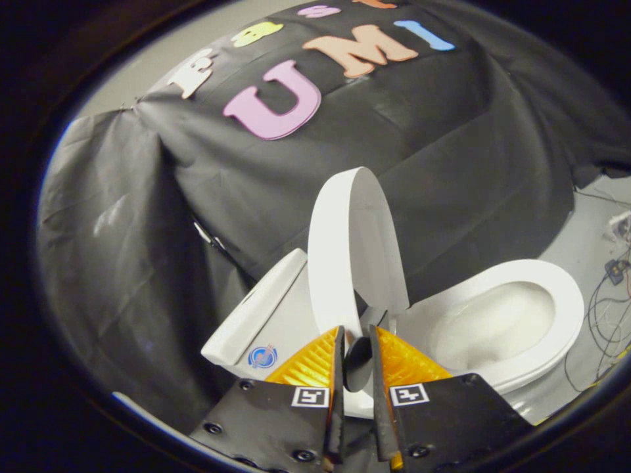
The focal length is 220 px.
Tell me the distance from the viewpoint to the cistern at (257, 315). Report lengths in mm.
287 millimeters.
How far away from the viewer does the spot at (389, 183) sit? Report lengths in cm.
60 centimeters.
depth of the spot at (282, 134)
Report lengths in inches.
24 inches.
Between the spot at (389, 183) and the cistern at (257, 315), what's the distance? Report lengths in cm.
54 centimeters.
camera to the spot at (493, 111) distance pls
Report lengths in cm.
45 centimeters.
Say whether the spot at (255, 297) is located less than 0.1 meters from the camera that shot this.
Nope.
